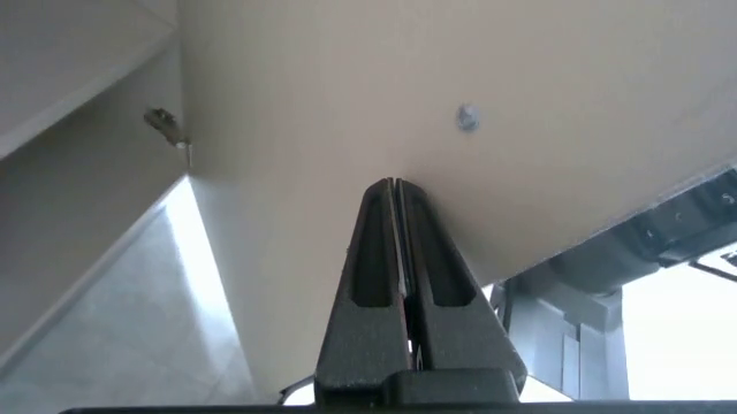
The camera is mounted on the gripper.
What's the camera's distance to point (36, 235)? It's about 56.2 cm away.
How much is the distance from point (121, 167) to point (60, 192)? I get 9.7 cm.
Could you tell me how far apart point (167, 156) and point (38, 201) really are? Somewhere around 20.5 cm.
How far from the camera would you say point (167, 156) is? It's about 70.7 cm away.
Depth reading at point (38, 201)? Close to 58.1 cm.
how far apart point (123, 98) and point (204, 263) About 33.8 cm, straight-line.
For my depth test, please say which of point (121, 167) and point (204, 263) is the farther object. Looks like point (204, 263).
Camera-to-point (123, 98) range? It's roughly 61.6 cm from the lens.
